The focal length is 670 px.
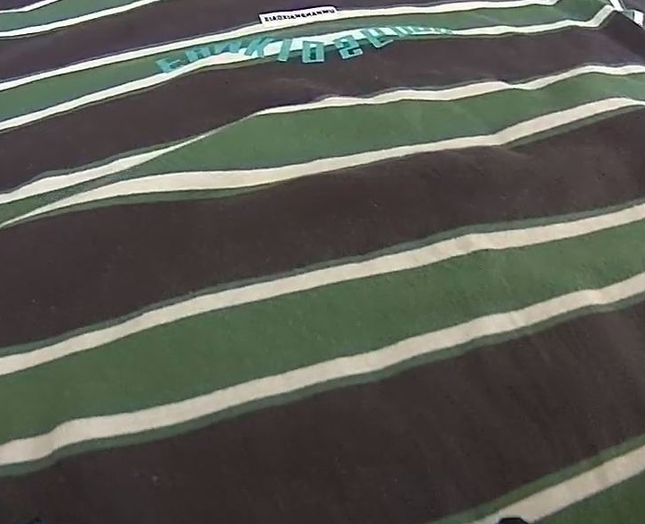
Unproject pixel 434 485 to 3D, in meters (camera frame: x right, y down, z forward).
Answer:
(0.027, 0.053, 0.153)

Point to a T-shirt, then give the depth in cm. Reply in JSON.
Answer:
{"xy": [301, 257], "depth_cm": 20.2}

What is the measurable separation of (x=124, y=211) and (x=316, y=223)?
0.064m

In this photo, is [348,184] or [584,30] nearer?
[348,184]

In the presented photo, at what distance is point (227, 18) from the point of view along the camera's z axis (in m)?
0.318

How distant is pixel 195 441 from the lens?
6.19 inches

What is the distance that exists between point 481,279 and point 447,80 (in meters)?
0.118

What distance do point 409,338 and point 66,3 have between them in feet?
0.910

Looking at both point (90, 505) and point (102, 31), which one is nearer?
point (90, 505)

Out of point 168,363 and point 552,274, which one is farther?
point 552,274

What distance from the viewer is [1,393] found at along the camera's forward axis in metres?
0.164

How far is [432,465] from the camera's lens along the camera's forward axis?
157mm

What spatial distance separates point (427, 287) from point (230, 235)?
6.3 cm

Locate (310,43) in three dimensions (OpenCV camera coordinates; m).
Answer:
(-0.004, -0.102, 0.299)

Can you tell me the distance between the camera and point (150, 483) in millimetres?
149

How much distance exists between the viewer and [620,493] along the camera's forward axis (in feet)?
0.501

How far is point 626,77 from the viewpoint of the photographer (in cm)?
29.1

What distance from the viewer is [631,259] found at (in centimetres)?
20.9
